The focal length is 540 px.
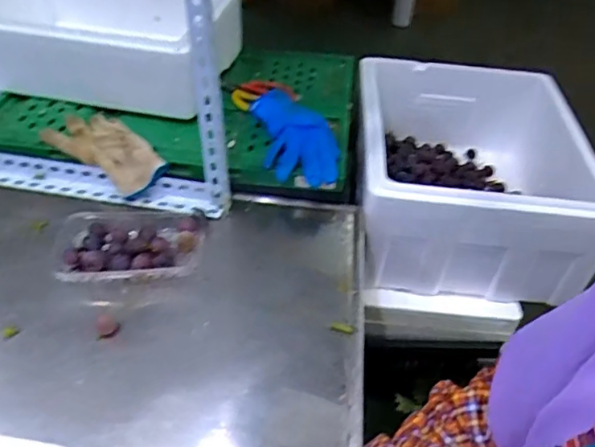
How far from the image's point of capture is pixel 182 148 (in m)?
0.79

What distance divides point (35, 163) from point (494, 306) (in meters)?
0.72

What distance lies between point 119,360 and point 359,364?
26.2 cm

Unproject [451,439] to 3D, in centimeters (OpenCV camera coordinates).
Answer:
(10.0, 14.0, 34.7)

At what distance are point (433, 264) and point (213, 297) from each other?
35.1 cm

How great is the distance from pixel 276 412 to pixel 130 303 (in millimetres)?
222

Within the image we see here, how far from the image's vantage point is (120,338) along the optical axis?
1.986 ft

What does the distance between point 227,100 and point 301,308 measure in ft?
1.30

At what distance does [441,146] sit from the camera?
40.96 inches

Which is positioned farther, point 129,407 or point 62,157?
point 62,157

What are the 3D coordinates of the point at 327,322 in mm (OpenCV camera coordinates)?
(35, 116, 630)

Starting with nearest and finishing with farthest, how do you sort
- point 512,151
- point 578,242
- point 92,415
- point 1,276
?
1. point 92,415
2. point 1,276
3. point 578,242
4. point 512,151

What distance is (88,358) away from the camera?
0.59m

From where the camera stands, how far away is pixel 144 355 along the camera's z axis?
58.9 centimetres

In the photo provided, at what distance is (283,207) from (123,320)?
274mm

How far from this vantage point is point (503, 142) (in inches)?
39.63

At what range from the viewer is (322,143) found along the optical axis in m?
0.76

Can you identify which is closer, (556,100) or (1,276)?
(1,276)

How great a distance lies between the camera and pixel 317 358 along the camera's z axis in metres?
0.60

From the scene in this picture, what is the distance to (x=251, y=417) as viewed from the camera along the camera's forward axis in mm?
546

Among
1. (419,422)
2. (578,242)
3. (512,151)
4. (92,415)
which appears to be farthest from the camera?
(512,151)

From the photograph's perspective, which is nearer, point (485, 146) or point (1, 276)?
point (1, 276)

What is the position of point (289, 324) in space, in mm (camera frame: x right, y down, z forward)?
(-10, 119, 632)
